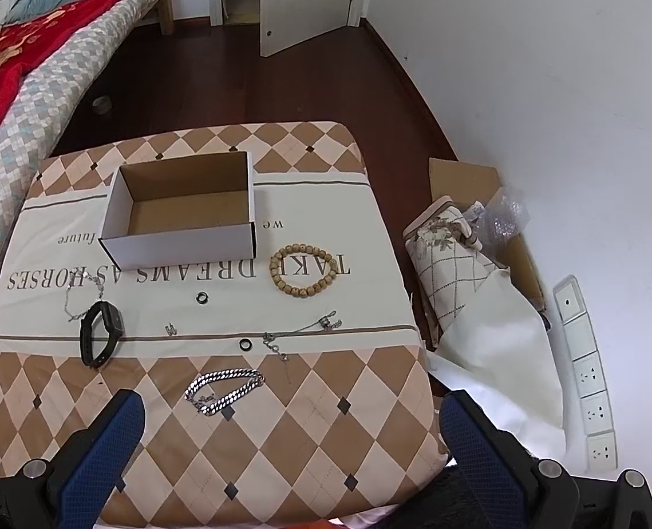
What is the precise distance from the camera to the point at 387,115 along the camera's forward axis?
1423 mm

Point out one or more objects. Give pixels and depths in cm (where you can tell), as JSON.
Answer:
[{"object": "thin necklace", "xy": [299, 331]}, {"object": "black wristband", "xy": [98, 331], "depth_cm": 35.2}, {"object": "empty white cardboard box", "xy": [186, 217], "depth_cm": 45.1}, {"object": "thin silver chain", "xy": [79, 297]}, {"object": "thick silver chain bracelet", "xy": [226, 390]}, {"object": "wooden bead bracelet", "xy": [301, 270]}]

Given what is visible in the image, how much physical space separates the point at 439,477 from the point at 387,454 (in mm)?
73

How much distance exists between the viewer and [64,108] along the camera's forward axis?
62.6 cm

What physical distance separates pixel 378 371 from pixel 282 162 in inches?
13.26

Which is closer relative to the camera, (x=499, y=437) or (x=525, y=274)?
(x=499, y=437)

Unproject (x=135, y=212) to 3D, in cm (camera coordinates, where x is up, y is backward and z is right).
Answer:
(7.8, -44.4, -26.6)

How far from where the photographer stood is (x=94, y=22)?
0.819 meters

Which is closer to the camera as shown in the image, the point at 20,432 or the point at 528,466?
the point at 528,466

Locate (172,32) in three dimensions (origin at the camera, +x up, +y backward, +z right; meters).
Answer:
(1.502, -1.725, -0.914)

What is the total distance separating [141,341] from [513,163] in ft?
3.274

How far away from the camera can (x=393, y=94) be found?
5.012 ft

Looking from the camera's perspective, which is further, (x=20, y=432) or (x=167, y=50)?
(x=167, y=50)

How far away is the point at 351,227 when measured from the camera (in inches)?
18.88

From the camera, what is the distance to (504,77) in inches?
33.61

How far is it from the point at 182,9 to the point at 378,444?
242.9 centimetres

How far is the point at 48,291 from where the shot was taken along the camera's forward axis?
1.201 ft

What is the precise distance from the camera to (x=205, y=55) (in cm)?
157.7
